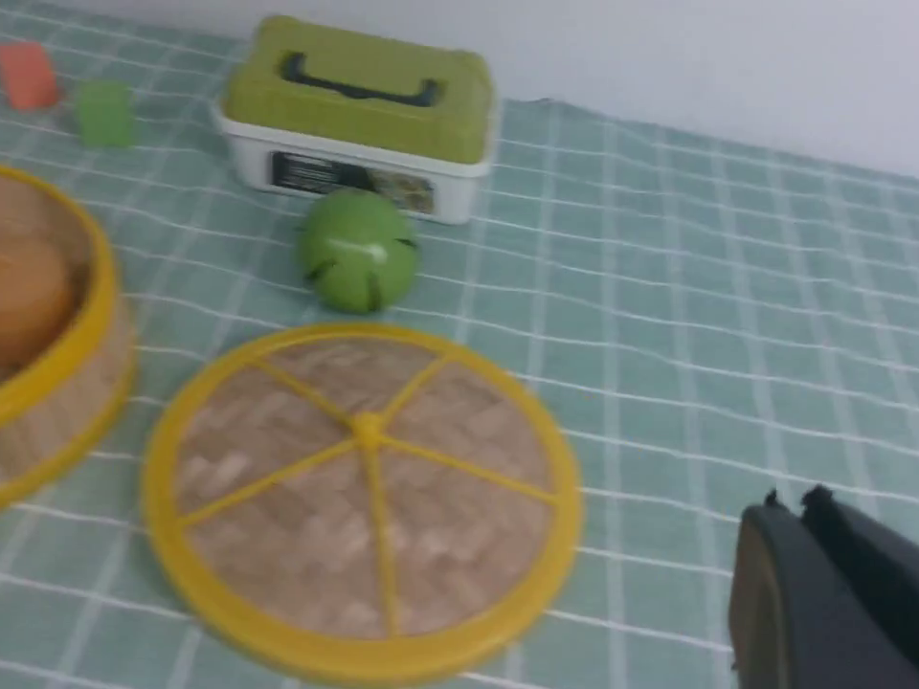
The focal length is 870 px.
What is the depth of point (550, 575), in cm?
42.2
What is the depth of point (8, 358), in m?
0.465
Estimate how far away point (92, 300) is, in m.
0.446
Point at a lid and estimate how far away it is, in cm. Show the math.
Pixel: (339, 84)
Edges: (242, 65), (490, 112)
Span in pixels = √((490 − 242)² + (112 − 65)²) = 252 px
Physical span ≈ 17.7 cm
Depth = focal length × physical span ÷ span in pixels = 870 × 17.7 ÷ 252 = 61.1 cm
